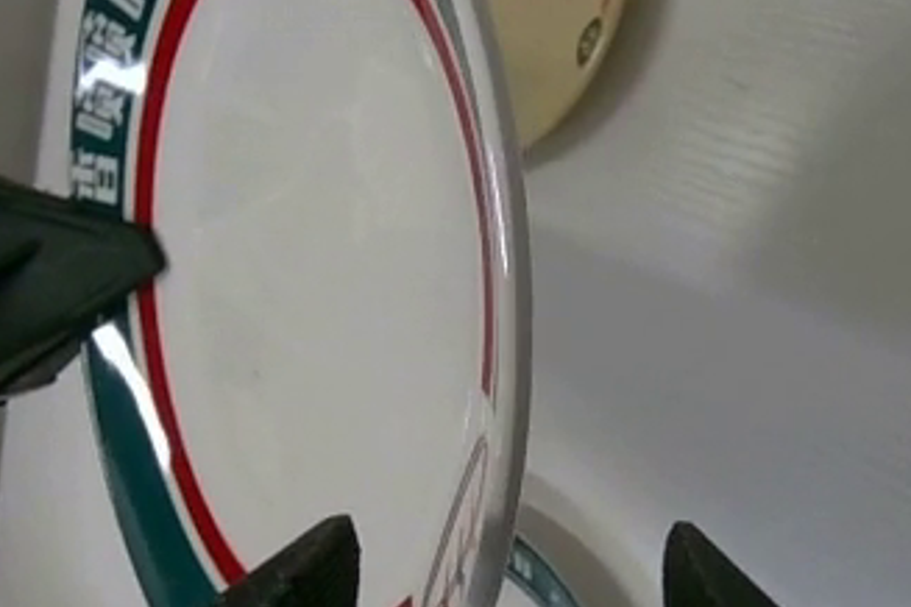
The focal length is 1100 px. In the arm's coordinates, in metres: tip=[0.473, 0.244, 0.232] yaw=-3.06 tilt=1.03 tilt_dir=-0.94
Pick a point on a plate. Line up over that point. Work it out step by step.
Plate: pixel (288, 107)
Where the gripper would land: (521, 536)
Gap right in the image ≈ -0.098 m
Gap up in the image ≈ 0.077 m
Image right, in the arm's axes = (cos(yaw), sin(yaw)) = (cos(-3.06), sin(-3.06)) = (-0.997, -0.082)
Image up, in the arm's axes = (-sin(yaw), cos(yaw)) = (0.082, -0.997)
Move = gap right × image right + gap up × image up = -0.098 × (-0.997, -0.082) + 0.077 × (0.082, -0.997) = (0.104, -0.069) m
Goal = tip + move = (0.473, 0.244) + (0.104, -0.069) = (0.577, 0.175) m
Length of the move = √(0.104² + (-0.069)²) = 0.125 m
Lined up to begin with (within 0.02 m)? 0.125 ≥ 0.02, so no
